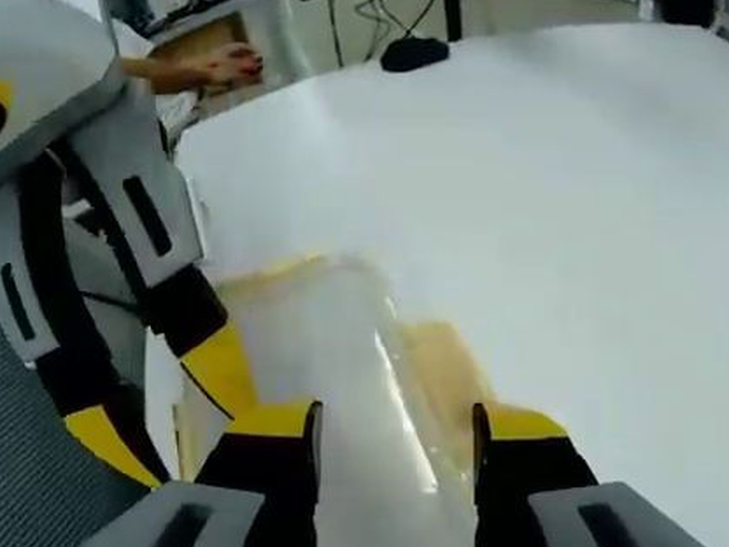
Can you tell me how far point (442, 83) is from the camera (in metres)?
0.41

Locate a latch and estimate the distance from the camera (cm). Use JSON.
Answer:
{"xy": [444, 363], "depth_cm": 21.2}

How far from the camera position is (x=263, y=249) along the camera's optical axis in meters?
0.30

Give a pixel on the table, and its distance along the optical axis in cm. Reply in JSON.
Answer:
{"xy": [603, 200], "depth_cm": 25.3}

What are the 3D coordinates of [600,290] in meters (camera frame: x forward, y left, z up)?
(0.213, -0.157, -0.014)

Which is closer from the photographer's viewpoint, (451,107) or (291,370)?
(291,370)

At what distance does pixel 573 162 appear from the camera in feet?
0.94

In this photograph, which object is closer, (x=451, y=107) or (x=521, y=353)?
(x=521, y=353)

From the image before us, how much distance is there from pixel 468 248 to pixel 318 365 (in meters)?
0.13

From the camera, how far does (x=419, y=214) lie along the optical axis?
0.28 metres

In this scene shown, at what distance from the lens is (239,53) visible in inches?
31.94

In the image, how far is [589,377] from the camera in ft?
0.60

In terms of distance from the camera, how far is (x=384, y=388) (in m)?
0.21

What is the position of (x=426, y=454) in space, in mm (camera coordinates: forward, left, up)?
(184, -32, -100)

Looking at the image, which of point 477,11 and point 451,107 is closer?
point 451,107

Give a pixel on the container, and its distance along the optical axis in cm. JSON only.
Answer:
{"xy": [323, 340], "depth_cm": 24.0}

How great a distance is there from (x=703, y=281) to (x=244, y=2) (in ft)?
6.69

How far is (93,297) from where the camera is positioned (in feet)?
0.81

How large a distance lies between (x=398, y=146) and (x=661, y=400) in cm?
30.9

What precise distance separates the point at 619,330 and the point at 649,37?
66.9 centimetres
